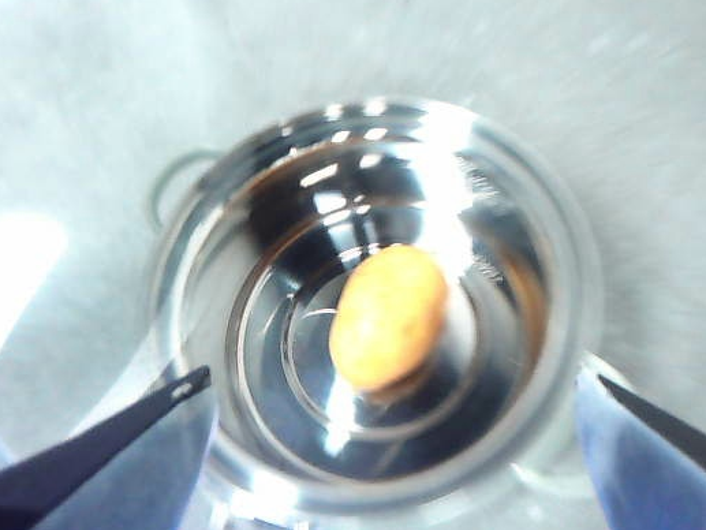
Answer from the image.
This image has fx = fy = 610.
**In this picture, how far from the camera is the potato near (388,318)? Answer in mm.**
Approx. 334 millimetres

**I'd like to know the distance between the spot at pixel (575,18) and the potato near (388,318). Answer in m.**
Approx. 0.355 metres

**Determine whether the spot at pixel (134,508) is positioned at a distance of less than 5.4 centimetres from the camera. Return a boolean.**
False

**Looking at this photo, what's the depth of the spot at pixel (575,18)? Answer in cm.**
Approx. 52.4 centimetres

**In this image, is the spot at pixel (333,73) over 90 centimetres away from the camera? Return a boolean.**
False

